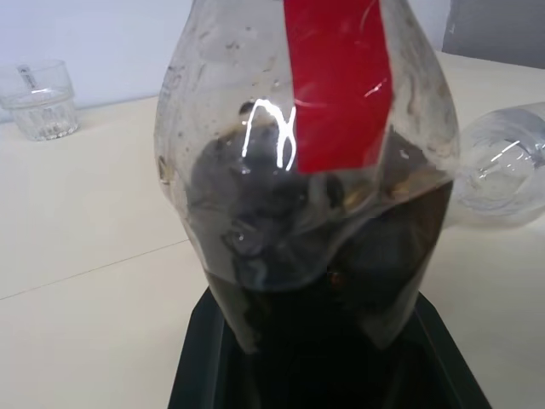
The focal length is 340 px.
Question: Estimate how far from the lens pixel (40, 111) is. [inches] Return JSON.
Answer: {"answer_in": 15.3}

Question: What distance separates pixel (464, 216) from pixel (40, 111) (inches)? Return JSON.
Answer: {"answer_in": 17.7}

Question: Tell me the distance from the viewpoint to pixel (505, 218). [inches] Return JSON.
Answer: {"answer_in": 8.9}

